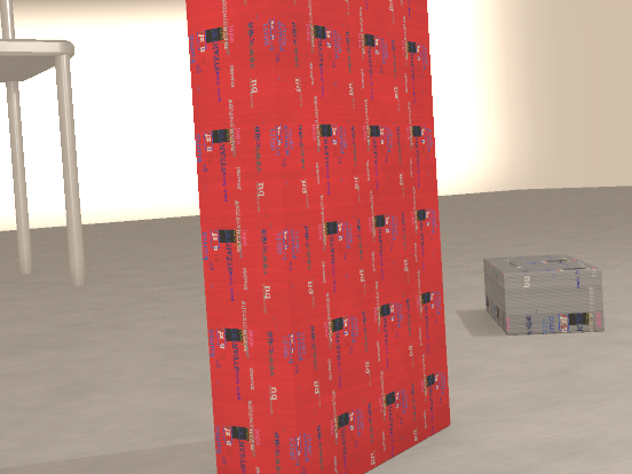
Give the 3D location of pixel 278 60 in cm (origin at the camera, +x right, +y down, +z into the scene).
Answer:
(-1.9, -9.2, 48.6)

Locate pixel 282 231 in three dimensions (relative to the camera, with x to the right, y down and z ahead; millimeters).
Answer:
(-18, -3, 488)

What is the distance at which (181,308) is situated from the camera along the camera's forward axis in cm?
133.4

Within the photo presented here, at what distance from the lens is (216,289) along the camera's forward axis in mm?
516

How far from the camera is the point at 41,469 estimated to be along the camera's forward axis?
589mm

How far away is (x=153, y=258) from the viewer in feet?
7.632

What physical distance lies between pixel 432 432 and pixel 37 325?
76.5cm

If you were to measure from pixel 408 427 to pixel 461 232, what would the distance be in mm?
2012

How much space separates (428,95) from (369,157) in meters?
0.092

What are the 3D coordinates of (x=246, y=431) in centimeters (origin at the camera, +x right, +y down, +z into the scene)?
(-3.8, 10.6, 51.3)

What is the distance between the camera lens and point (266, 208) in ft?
1.616

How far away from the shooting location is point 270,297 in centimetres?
49.6

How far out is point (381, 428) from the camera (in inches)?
22.36

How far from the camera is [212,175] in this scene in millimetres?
511

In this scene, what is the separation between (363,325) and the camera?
552 mm

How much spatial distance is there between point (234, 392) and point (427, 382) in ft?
0.514
